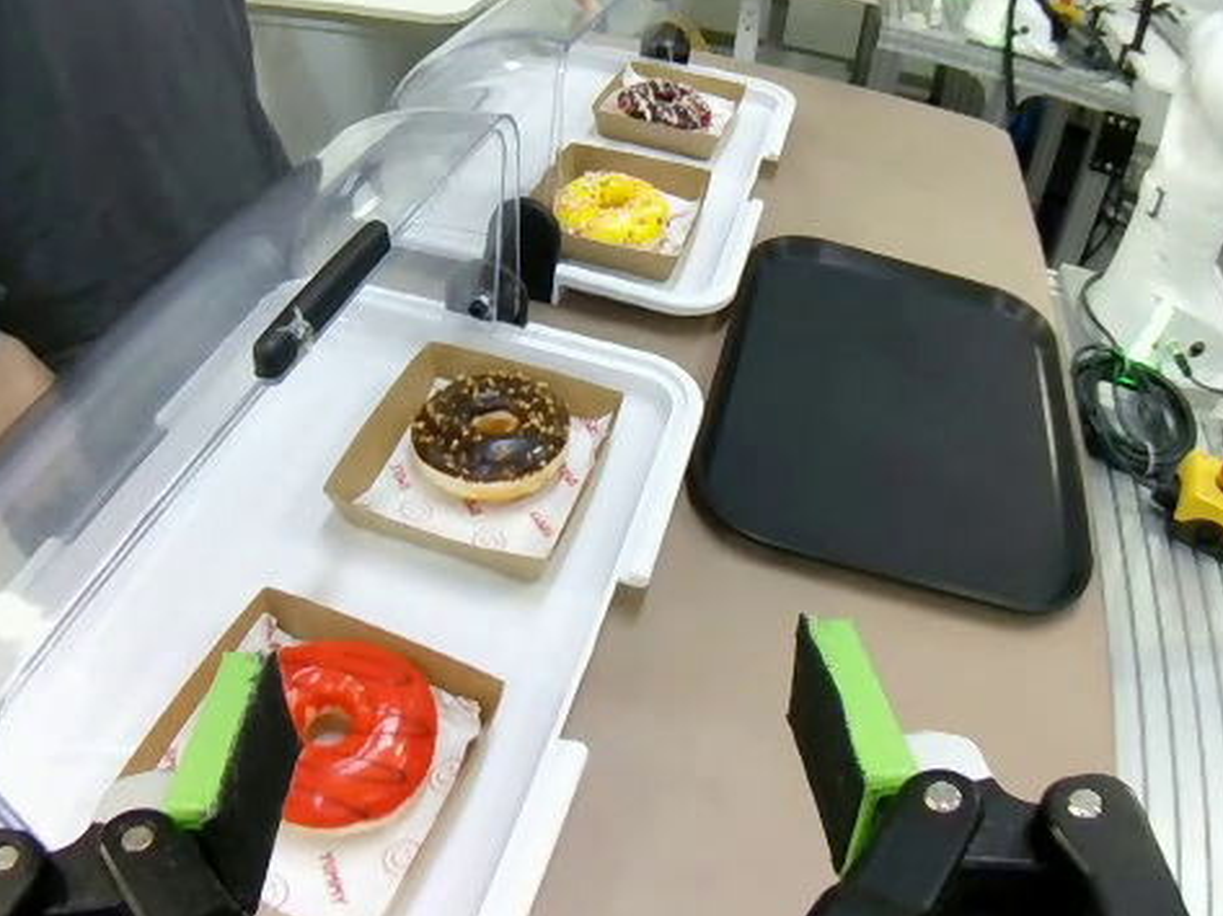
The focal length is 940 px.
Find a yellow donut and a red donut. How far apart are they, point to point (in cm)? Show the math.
Yellow donut: pixel (619, 208), depth: about 73.7 cm
Red donut: pixel (352, 782), depth: about 37.2 cm
Difference in the image plane: about 34.8 cm
Depth difference = 73.7 - 37.2 = 36.5 cm
Total distance = sqrt(difference in the image plane^2 + depth difference^2) = sqrt(34.8^2 + 36.5^2) = 50.4 cm
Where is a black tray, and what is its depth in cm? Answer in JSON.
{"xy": [888, 438], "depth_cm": 58.8}
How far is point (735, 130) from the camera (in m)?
0.91
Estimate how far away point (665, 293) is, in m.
0.66
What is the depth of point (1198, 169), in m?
0.74
